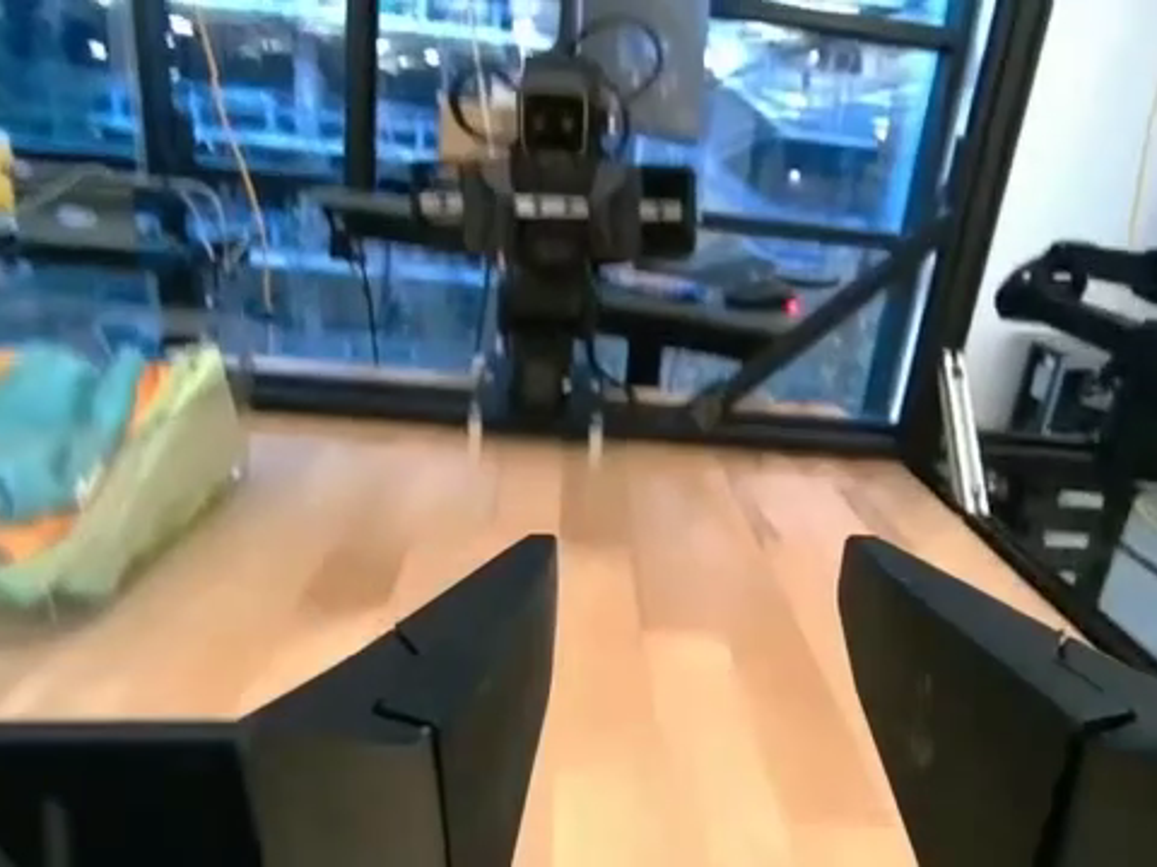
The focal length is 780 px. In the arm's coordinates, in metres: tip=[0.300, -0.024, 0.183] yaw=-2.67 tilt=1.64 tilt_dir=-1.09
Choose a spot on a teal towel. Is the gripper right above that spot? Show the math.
Teal towel: pixel (8, 449)
Where the gripper would land: below the picture
Error right in the picture ~ -0.320 m
Error up in the picture ~ 0.272 m
Picture right, in the arm's axes = (cos(yaw), sin(yaw)) = (cos(-2.67), sin(-2.67)) = (-0.891, -0.454)
Picture up, in the arm's axes = (-sin(yaw), cos(yaw)) = (0.454, -0.891)
Move = error right * picture right + error up * picture up = -0.320 * (-0.891, -0.454) + 0.272 * (0.454, -0.891) = (0.409, -0.097) m
New position = tip + move = (0.300, -0.024) + (0.409, -0.097) = (0.709, -0.121) m
Distance to move = sqrt(0.409**2 + (-0.097)**2) = 0.420 m
Lined up (within 0.02 m)? 0.420 >= 0.02, so no
